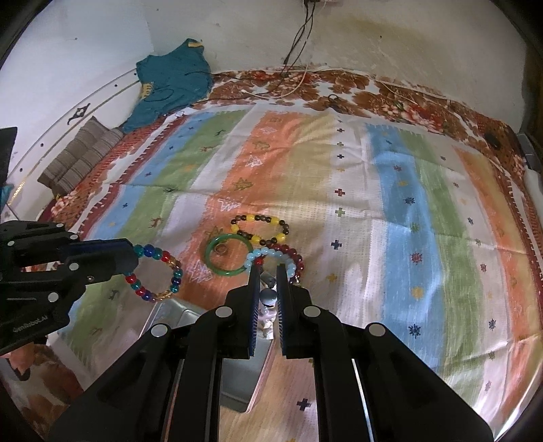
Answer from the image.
Operator: Taking depth into account, what's the distance between the point at x=292, y=361 and the floral bedspread at x=424, y=102?
Robot: ~94.5 centimetres
Operator: Taking depth into account, what's the distance between the point at x=166, y=216 and the point at x=338, y=267?
Robot: ~31.3 centimetres
Operator: Taking depth into account, what's the distance between the point at x=138, y=119 and the point at x=363, y=268?
Robot: ~95.1 centimetres
Operator: Taking depth into account, what's the distance between the point at x=209, y=335 and the point at x=296, y=376?
Robot: ~19.7 centimetres
